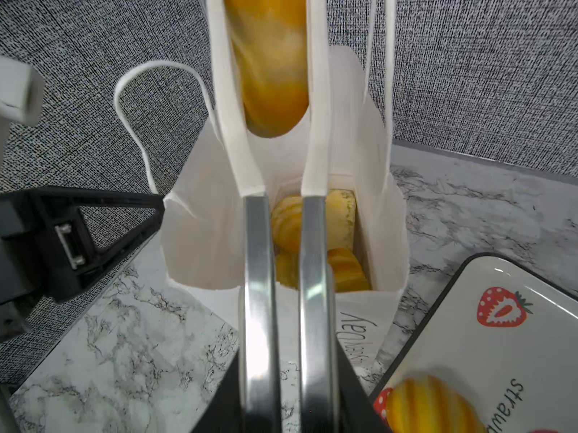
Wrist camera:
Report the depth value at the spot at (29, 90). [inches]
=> 6 inches
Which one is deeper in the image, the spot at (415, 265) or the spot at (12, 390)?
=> the spot at (12, 390)
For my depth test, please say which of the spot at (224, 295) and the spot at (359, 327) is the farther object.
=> the spot at (359, 327)
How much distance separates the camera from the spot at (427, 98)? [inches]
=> 18 inches
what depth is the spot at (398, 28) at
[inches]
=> 15 inches
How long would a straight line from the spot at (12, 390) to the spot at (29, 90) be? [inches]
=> 22 inches
